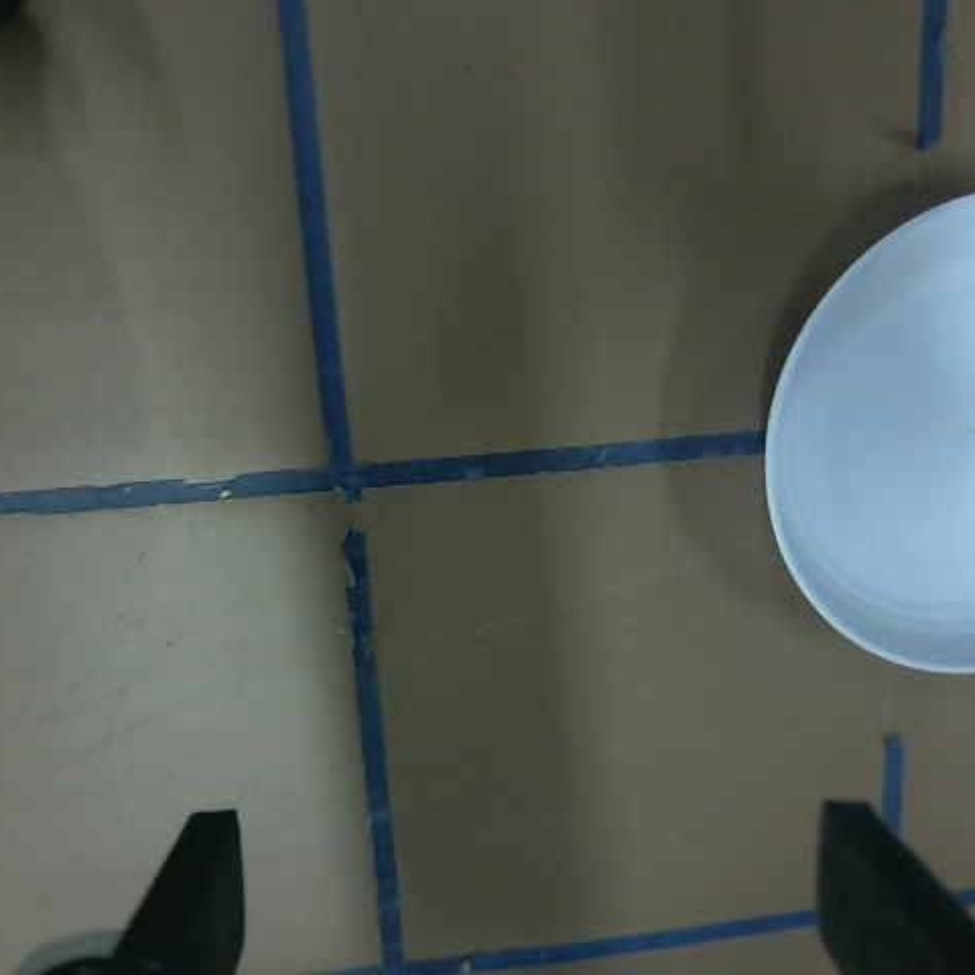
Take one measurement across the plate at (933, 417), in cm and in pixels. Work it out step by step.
Real size: about 18.9 cm
Edge pixels: (929, 212), (929, 669)
Apparent size = 669 - 212 = 457 px
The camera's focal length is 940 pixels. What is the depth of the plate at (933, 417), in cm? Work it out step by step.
Depth = focal length * real size / apparent size = 940 * 18.9 / 457 = 38.9 cm
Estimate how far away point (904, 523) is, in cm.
41.2
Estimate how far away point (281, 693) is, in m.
0.403
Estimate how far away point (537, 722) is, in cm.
41.9
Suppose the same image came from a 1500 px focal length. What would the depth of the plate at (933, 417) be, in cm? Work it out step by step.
Depth = focal length * real size / apparent size = 1500 * 18.9 / 457 = 62.0 cm
